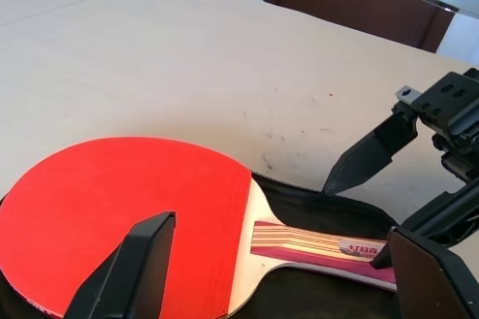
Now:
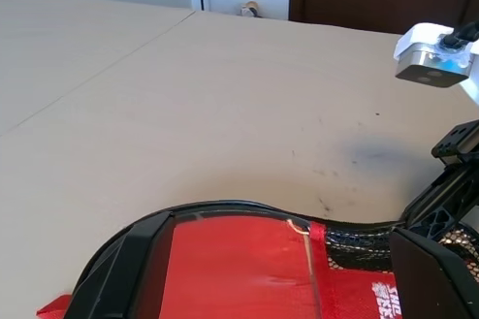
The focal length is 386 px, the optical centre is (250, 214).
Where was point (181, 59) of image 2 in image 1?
[145, 12]
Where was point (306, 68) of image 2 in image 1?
[269, 43]
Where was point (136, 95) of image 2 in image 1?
[91, 36]
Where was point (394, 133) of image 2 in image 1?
[343, 112]
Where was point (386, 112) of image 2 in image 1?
[338, 94]
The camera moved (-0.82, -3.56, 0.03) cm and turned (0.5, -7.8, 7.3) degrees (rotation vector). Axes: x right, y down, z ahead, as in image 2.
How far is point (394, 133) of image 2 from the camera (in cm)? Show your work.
Match in image 1: (343, 112)
Lens distortion: small
With the camera's turn undone = (343, 112) rotated by (-0.5, 7.8, -7.3) degrees = (386, 97)
Parallax in y = 97 − 133 = -36 px
Pixels from centre = 97 − 214 = -117 px
Depth = (focal length × move down − pixels from centre × move ahead) ÷ parallax = (386 × (-3.56) − (-117) × 0.03) ÷ (-36) = (-1374.16 − (-3.51)) ÷ (-36) = -1370.65 ÷ (-36) = 38.1 cm
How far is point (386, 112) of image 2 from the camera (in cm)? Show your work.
Match in image 1: (338, 94)
Lens distortion: small
With the camera's turn undone = (338, 94) rotated by (-0.5, 7.8, -7.3) degrees = (378, 79)
Parallax in y = 79 − 112 = -33 px
Pixels from centre = 79 − 214 = -135 px
Depth = (focal length × move down − pixels from centre × move ahead) ÷ parallax = (386 × (-3.56) − (-135) × 0.03) ÷ (-33) = (-1374.16 − (-4.05)) ÷ (-33) = -1370.11 ÷ (-33) = 41.5 cm
